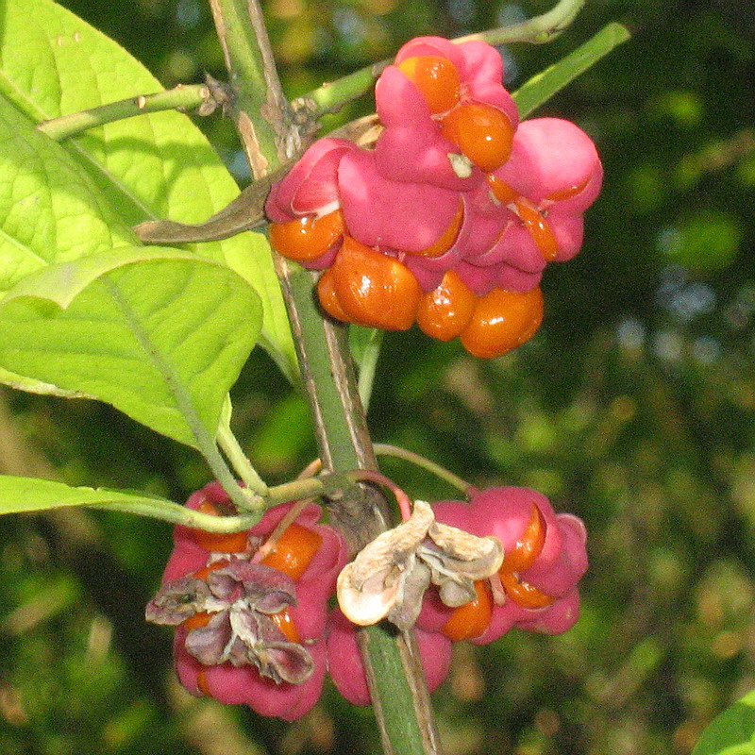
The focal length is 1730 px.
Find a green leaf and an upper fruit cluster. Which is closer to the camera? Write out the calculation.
Green leaf: pixel (568, 68), depth ≈ 14.5 cm
Upper fruit cluster: pixel (441, 204), depth ≈ 12.3 cm
Comparison: 12.3 < 14.5
Answer: upper fruit cluster
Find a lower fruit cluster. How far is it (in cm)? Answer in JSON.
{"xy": [293, 589], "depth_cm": 12.9}
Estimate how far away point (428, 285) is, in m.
0.128
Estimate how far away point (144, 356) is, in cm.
11.9
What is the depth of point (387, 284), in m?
0.124
